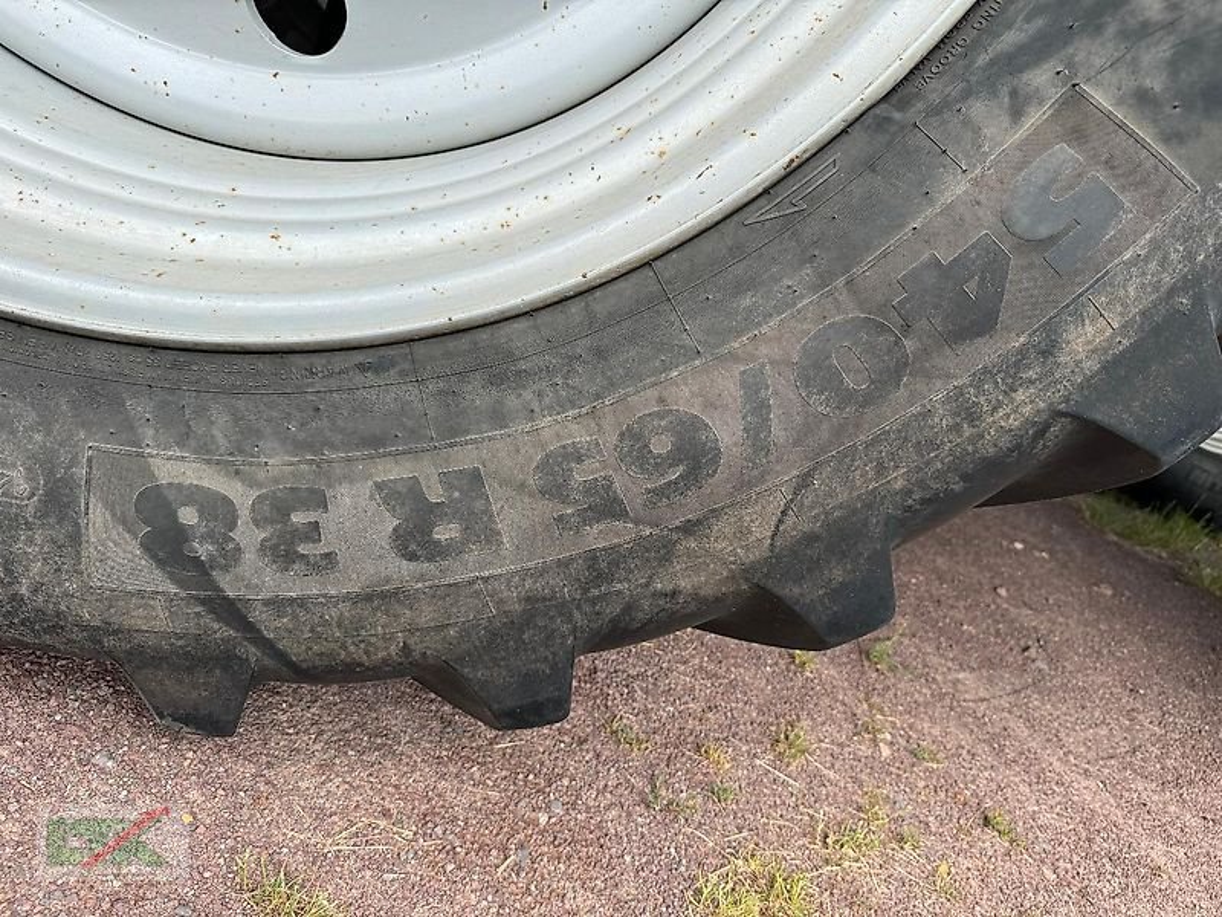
### In this photo, does the arrow marking on tire near (798, 194) lie less than 200 cm from the point the shot was taken from?
Yep.

### How far does the camera sit from the weed growing in gravel near (856, 833)? Tell me briefly.
Depth: 128.4 cm.

### Depth reading at the tread lug near (816, 596)? Tell me briefly.
Depth: 111.9 cm.

### What's the camera depth reading for the surface at (417, 181)? Tell me briefly.
Somewhere near 118.3 cm.

